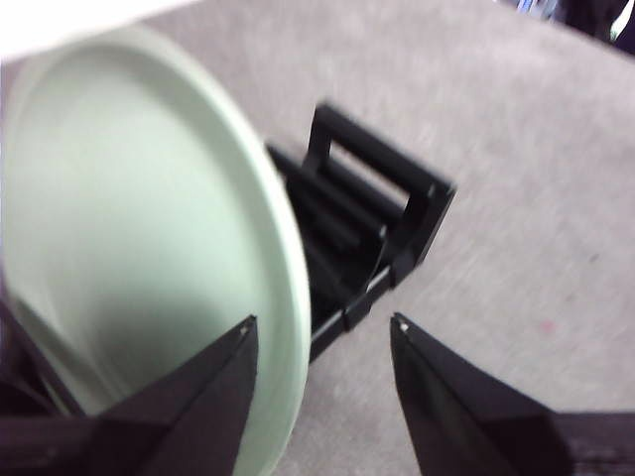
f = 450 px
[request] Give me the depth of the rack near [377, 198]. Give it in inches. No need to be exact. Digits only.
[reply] 13
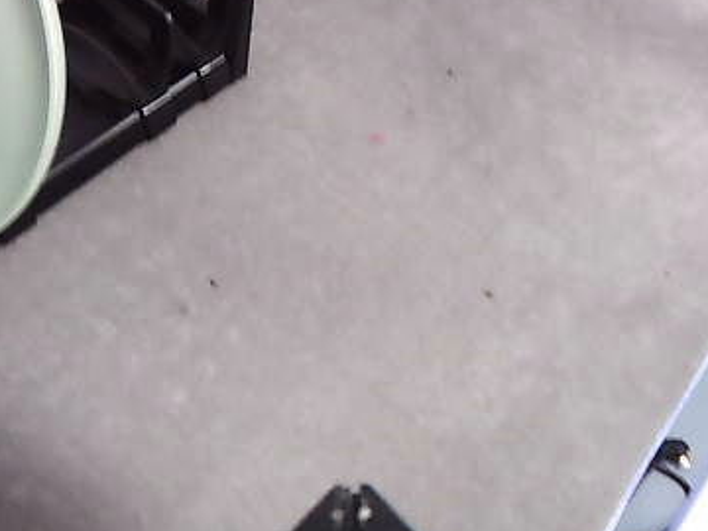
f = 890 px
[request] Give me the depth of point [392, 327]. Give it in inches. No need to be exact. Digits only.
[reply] 20
